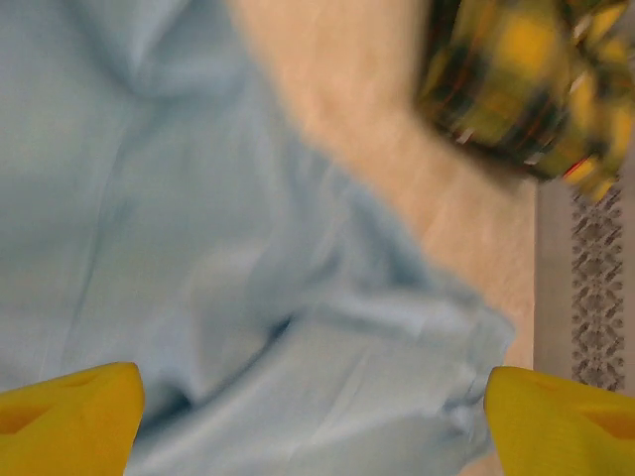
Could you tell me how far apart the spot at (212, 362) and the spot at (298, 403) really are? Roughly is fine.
About 0.07 m
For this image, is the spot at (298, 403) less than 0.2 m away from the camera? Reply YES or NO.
NO
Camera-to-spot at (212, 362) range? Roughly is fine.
About 0.25 m
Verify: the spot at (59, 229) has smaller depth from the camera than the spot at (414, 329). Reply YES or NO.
YES
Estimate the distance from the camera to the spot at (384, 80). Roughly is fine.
About 0.40 m
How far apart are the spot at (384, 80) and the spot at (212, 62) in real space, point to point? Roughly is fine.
About 0.20 m
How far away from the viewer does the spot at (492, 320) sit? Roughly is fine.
About 0.49 m
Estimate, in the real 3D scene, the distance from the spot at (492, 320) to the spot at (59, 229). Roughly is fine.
About 0.47 m
